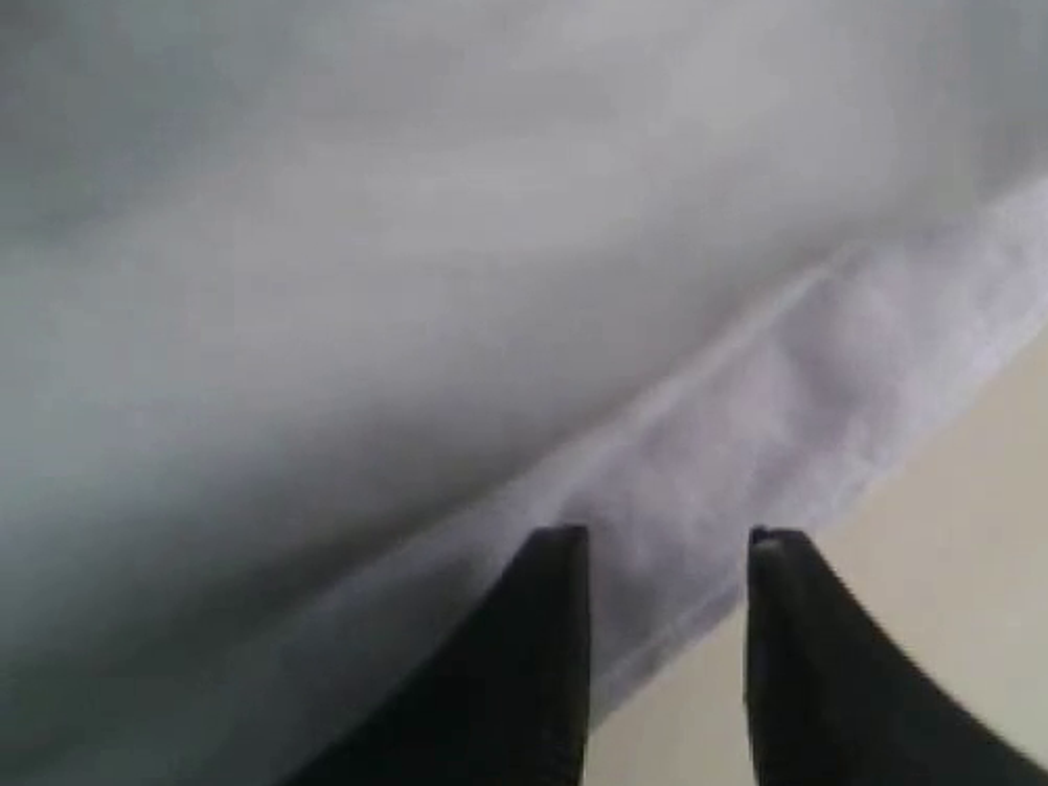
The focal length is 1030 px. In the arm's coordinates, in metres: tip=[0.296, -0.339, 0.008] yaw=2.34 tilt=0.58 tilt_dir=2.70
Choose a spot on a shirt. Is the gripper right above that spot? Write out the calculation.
Shirt: at (630, 191)
Going straight down, the gripper lands at: (591, 543)
Gap right in the picture: about 0.008 m
Gap up in the picture: about 0.047 m
Picture right, in the arm's axes = (cos(yaw), sin(yaw)) = (cos(2.34), sin(2.34)) = (-0.696, 0.718)
Picture up, in the arm's axes = (-sin(yaw), cos(yaw)) = (-0.718, -0.696)
Move = gap right * picture right + gap up * picture up = 0.008 * (-0.696, 0.718) + 0.047 * (-0.718, -0.696) = (-0.039, -0.027) m
Goal = tip + move = (0.296, -0.339) + (-0.039, -0.027) = (0.257, -0.366) m
Length of the move = sqrt((-0.039)^2 + (-0.027)^2) = 0.047 m
Lined up (within 0.02 m)? 0.047 >= 0.02, so no
